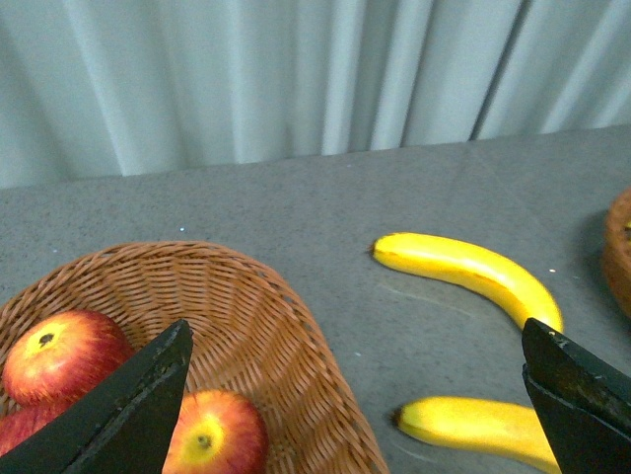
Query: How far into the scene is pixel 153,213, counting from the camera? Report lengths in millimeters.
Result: 438 millimeters
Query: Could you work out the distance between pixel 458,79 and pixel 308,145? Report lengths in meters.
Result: 0.223 meters
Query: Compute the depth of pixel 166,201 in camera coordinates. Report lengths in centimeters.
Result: 45.4 centimeters
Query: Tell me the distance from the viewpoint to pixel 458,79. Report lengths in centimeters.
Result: 52.9 centimeters
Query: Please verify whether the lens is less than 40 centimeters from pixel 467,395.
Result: yes
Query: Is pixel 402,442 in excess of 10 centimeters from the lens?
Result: yes
